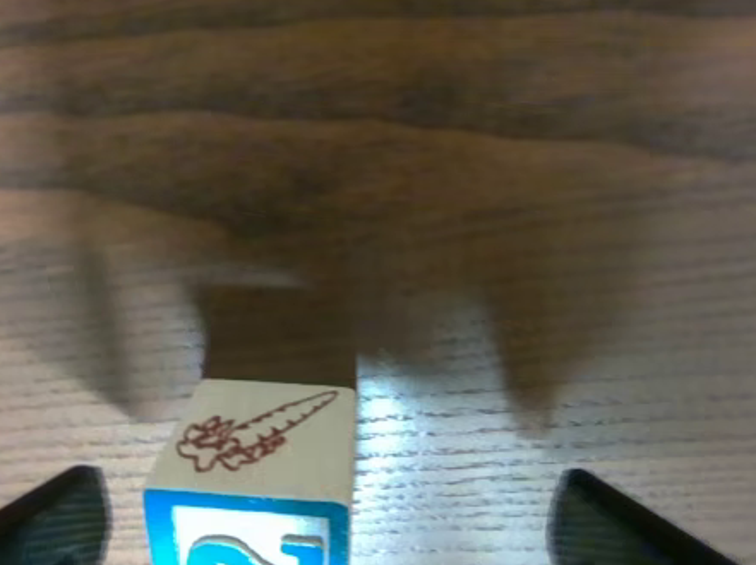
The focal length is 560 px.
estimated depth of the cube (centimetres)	8
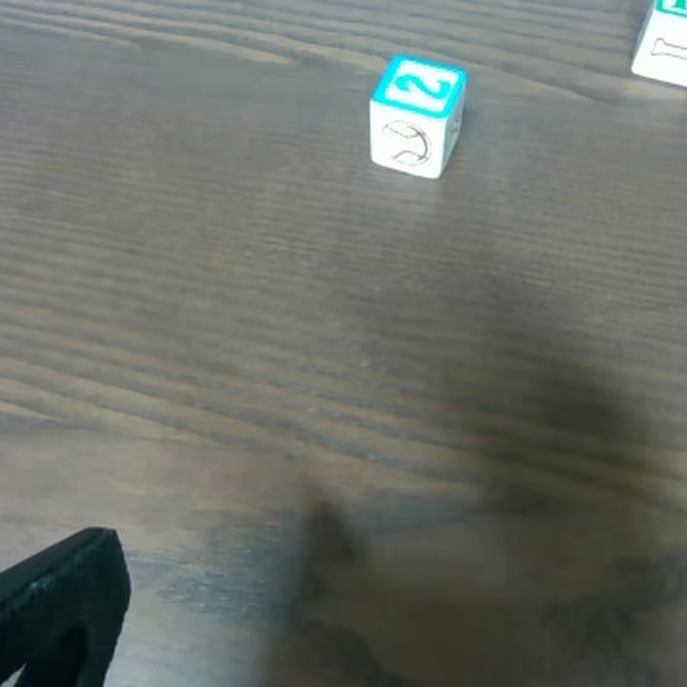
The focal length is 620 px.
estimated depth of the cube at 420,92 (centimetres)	22
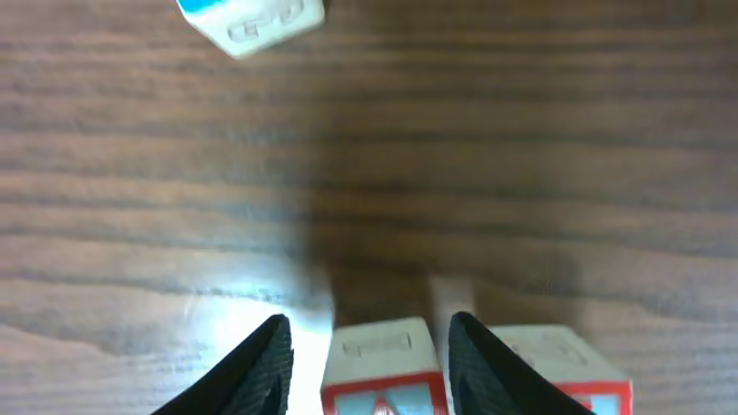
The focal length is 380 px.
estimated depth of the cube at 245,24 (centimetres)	9
